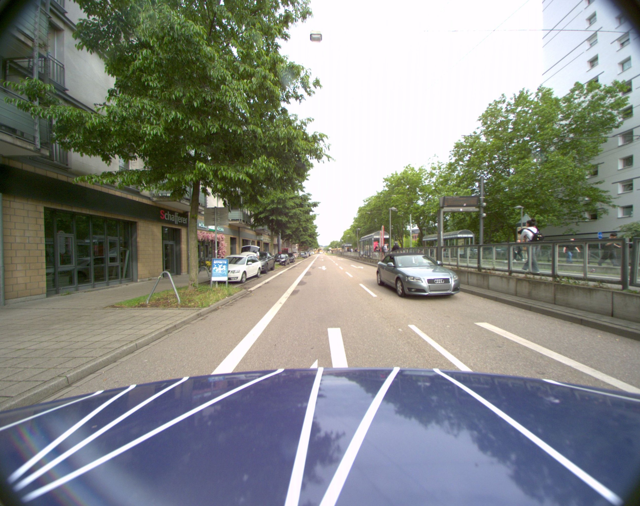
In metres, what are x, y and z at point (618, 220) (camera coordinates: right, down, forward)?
(34.53, -4.10, 26.10)

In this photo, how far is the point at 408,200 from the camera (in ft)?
137

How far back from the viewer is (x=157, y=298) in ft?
26.0

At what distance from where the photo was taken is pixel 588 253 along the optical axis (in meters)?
4.56

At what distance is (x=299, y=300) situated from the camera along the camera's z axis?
8062 mm

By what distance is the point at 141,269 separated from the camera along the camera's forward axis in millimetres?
11166

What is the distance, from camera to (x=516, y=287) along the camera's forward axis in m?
6.06

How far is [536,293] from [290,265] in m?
24.7

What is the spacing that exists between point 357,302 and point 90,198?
35.3 ft

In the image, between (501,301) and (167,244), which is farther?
(167,244)

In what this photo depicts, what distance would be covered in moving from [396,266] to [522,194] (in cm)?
3260

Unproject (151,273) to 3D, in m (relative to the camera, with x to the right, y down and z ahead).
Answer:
(-8.91, 0.93, 11.79)

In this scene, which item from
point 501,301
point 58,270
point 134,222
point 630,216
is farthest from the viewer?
point 630,216

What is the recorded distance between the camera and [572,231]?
3083 centimetres

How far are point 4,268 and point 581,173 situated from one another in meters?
42.3

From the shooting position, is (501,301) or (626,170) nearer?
(501,301)

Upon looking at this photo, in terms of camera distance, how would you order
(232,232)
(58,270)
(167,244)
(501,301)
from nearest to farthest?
(501,301) < (58,270) < (167,244) < (232,232)

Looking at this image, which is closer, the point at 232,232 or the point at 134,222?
the point at 134,222

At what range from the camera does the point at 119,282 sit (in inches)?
408

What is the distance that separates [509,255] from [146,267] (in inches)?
597

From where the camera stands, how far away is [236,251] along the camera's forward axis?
23863 mm

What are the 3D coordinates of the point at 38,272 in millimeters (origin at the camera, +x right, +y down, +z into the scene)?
(-8949, 535, 7107)

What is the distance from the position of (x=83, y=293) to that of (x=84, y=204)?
135 inches
